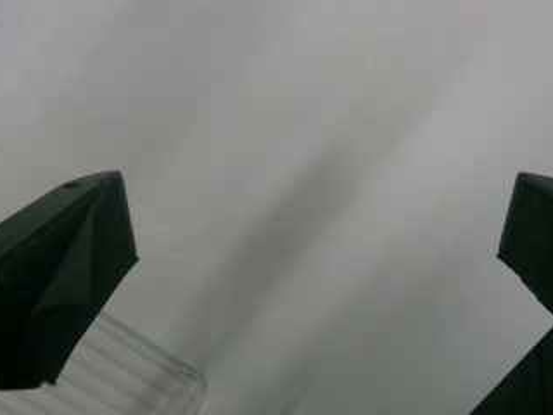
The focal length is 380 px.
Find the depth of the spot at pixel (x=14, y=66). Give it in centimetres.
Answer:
16.4 centimeters, roughly.
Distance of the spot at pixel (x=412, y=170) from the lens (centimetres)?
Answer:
Around 16.8 centimeters.
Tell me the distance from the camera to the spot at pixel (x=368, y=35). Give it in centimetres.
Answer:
16.0 centimeters or so.
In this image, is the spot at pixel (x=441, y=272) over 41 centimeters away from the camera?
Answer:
Nope.
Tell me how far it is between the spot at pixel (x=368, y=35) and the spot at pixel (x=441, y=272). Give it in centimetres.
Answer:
Close to 11.4 centimeters.
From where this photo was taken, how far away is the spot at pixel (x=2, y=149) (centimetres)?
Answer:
It's roughly 17.0 centimeters from the lens.
